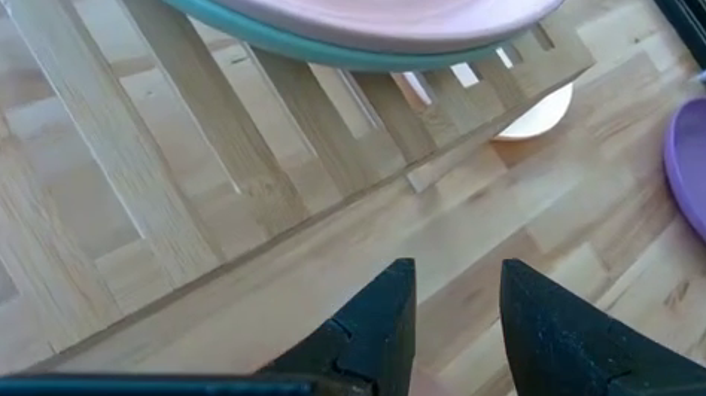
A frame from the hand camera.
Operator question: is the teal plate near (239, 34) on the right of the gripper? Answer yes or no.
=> no
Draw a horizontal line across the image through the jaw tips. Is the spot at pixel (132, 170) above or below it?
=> above
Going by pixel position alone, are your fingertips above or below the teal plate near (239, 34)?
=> below
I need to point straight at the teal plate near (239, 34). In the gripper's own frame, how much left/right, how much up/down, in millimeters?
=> 60 mm left, then 52 mm up
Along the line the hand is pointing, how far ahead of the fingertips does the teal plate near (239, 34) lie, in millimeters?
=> around 42 mm
